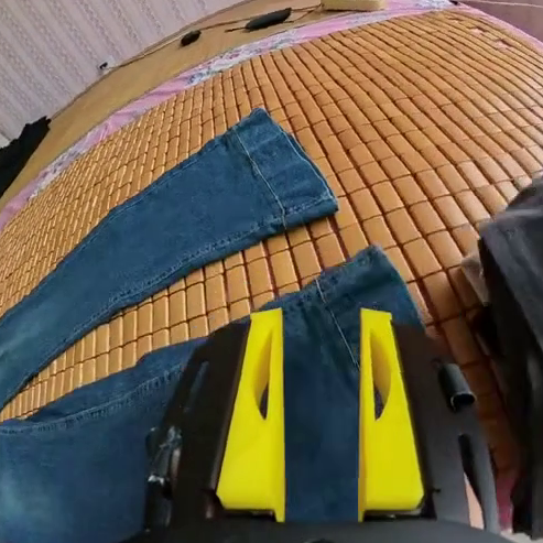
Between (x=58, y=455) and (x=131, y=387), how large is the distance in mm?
151

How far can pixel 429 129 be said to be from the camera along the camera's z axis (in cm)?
32.8

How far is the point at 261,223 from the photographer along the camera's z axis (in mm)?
332

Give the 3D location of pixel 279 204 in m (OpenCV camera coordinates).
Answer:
(0.007, -0.073, 0.336)

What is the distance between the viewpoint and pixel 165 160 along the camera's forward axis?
0.52 m

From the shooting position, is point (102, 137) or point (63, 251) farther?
point (102, 137)

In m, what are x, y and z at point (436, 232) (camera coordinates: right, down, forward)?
(0.147, -0.038, 0.252)

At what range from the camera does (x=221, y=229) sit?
35.3 cm

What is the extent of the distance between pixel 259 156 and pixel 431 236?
0.805 feet

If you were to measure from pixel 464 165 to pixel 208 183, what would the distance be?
12.43 inches

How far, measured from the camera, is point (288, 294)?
27.3cm

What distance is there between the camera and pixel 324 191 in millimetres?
319

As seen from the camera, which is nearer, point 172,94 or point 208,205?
point 208,205

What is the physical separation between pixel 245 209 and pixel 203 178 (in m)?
0.11

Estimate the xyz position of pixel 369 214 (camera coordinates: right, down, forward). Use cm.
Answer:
(9.3, -5.7, 28.9)

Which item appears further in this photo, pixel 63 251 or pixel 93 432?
pixel 63 251

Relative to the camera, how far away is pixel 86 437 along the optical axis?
281mm

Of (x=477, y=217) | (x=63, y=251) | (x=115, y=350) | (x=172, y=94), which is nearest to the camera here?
(x=477, y=217)

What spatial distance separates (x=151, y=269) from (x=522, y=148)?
46.2cm

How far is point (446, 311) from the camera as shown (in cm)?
21.2

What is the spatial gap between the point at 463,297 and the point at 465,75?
39.5 centimetres

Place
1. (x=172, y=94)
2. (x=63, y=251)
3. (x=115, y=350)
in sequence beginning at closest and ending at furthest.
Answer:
(x=115, y=350), (x=63, y=251), (x=172, y=94)

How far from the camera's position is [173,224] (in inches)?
15.65
